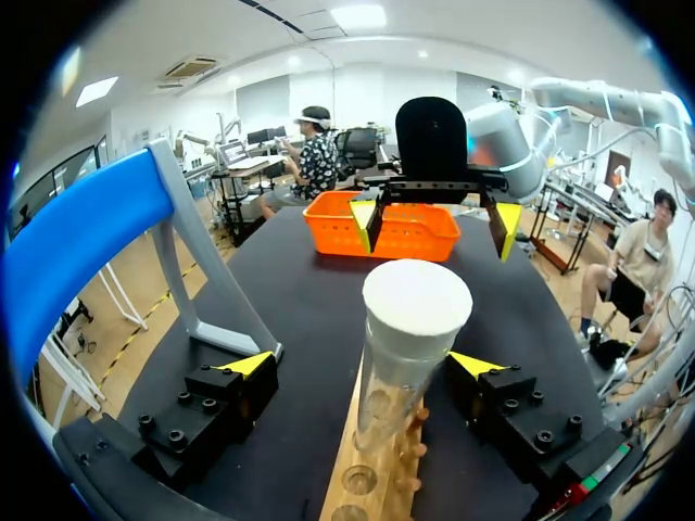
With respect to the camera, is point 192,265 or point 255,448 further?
point 192,265

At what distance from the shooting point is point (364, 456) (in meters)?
0.110

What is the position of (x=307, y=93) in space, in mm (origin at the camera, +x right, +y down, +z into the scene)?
(-1149, -4013, 3966)

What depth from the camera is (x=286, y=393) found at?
22.7cm

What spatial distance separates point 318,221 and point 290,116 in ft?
18.104

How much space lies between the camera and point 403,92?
369.5 centimetres

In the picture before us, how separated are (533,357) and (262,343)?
1.197 ft

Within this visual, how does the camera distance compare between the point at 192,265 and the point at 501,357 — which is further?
the point at 192,265

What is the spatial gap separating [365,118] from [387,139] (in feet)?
2.184

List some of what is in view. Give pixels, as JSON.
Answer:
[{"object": "white stopper", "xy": [418, 307]}, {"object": "test tube", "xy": [404, 370]}]

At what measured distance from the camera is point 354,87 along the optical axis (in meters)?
3.752

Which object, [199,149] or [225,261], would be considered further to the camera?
[199,149]

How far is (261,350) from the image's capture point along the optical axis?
0.247 metres

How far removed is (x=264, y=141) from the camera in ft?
15.166

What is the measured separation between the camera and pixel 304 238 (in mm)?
516

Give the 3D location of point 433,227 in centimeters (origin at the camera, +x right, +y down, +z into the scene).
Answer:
(17.6, -10.4, 51.6)

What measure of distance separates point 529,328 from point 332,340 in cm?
30.7

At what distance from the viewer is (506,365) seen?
0.795 feet
